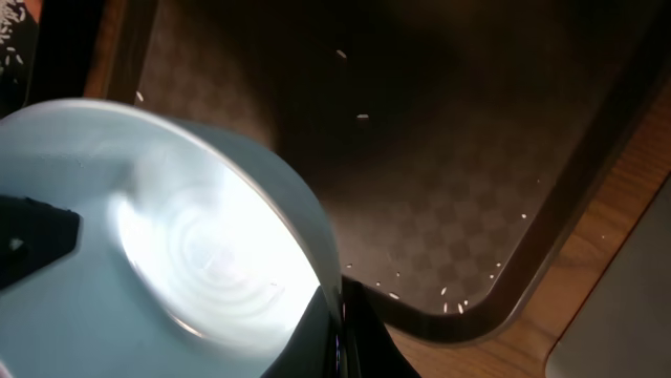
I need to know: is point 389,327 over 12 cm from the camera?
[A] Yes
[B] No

[A]

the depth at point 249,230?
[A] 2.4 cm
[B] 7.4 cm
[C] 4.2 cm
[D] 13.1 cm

[D]

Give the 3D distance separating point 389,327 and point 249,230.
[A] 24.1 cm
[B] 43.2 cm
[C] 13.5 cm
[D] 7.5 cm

[C]

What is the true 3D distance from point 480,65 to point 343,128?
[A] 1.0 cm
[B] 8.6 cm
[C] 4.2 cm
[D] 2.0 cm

[B]

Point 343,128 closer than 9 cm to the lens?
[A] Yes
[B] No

[B]

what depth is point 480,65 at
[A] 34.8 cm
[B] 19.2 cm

[B]

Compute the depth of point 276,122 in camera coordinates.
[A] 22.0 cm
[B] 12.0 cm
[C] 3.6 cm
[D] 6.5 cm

[A]

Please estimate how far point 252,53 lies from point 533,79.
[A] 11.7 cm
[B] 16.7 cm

[B]

